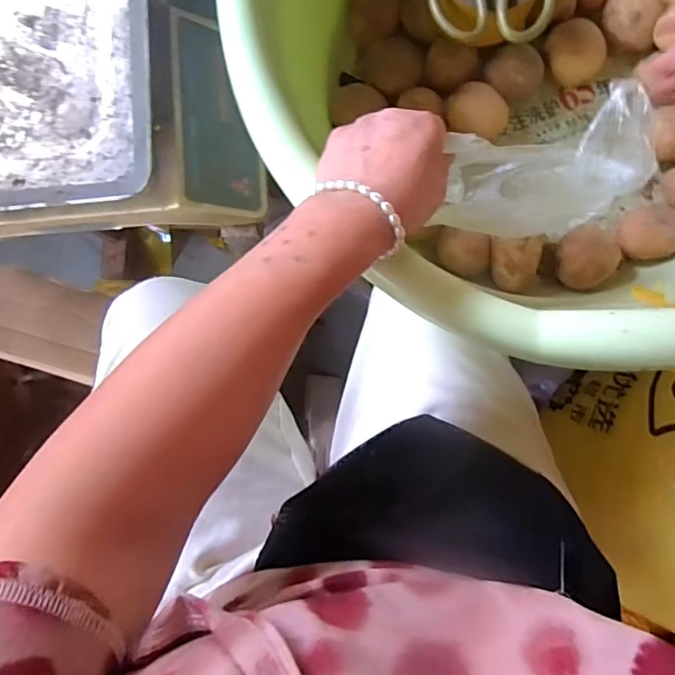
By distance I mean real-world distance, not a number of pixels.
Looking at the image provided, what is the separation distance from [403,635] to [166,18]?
52.7cm

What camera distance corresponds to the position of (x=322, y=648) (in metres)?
0.20

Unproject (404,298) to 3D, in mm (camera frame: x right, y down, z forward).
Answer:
(46, -29, 348)

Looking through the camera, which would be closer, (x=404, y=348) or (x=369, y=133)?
(x=369, y=133)

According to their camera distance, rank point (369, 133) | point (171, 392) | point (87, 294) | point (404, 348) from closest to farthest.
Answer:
point (171, 392)
point (369, 133)
point (404, 348)
point (87, 294)

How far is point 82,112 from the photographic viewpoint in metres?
0.47

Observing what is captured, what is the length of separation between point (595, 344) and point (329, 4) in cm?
41.4

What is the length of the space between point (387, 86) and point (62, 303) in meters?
0.44

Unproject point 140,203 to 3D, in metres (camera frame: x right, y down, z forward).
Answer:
(-0.180, -0.128, 0.492)

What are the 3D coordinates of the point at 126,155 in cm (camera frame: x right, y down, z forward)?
(-18.6, -16.6, 47.1)

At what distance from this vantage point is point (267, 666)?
19.8 cm

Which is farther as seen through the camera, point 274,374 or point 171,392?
point 274,374

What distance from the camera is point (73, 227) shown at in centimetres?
53.3

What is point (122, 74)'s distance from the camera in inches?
18.43

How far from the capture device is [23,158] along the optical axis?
477 millimetres

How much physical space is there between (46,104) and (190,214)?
0.16 metres

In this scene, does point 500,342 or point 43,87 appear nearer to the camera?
point 500,342

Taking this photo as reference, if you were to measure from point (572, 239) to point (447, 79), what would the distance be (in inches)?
8.22

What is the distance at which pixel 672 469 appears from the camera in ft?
1.56

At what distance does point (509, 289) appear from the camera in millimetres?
501

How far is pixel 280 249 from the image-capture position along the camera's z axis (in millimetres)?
284

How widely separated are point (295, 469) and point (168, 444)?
0.771ft

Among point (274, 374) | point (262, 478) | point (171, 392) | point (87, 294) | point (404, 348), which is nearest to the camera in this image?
point (171, 392)
